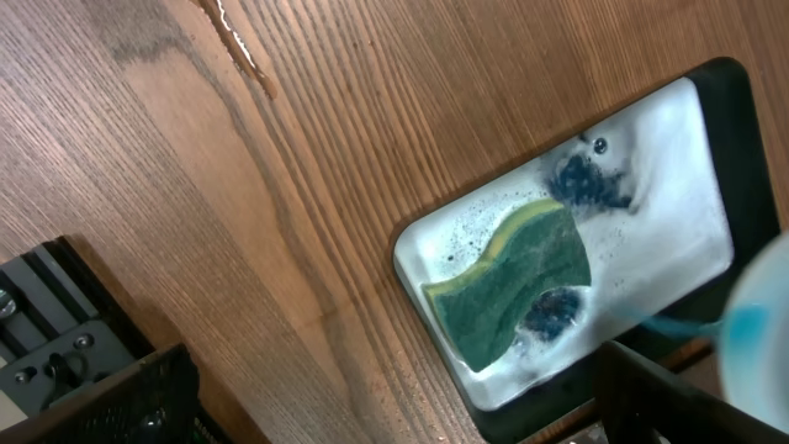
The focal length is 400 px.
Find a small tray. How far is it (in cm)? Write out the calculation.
Pixel: (672, 205)
Edges: (438, 346), (765, 168)
Apparent size = √((765 - 438)² + (346 - 168)²) = 372 px
True size ≈ 27.8 cm
Distance from the camera = focal length × true size / apparent size = 400 × 27.8 / 372 = 29.9 cm
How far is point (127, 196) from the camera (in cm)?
24.5
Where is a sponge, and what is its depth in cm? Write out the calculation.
Pixel: (533, 260)
Edges: (445, 334), (575, 228)
Apparent size = √((575 - 445)² + (334 - 228)²) = 168 px
True size ≈ 11.2 cm
Distance from the camera = focal length × true size / apparent size = 400 × 11.2 / 168 = 26.7 cm
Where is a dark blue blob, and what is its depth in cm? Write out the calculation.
Pixel: (580, 185)
Edges: (583, 205), (599, 167)
Apparent size = √((599 - 583)² + (205 - 167)²) = 41 px
True size ≈ 3.0 cm
Distance from the camera = focal length × true size / apparent size = 400 × 3.0 / 41 = 29.3 cm
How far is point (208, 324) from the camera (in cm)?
26.9
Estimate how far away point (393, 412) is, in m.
0.307
